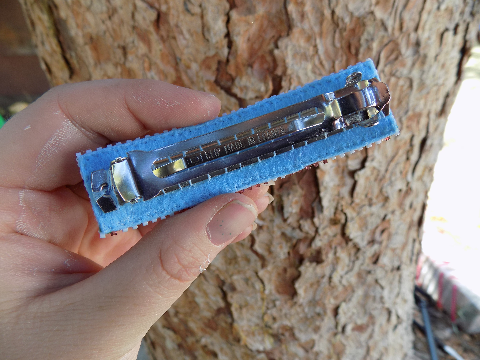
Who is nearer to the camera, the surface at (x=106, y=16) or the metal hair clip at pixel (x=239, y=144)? The nearer one is the metal hair clip at pixel (x=239, y=144).
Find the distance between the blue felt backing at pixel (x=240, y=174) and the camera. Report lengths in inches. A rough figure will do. Depth: 4 in.
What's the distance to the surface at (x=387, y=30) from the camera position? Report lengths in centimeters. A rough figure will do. Somewhere near 12 cm.
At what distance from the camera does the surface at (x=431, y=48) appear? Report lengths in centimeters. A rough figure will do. Roughly 12 cm from the viewpoint.
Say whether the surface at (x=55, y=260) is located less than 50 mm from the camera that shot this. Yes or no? no
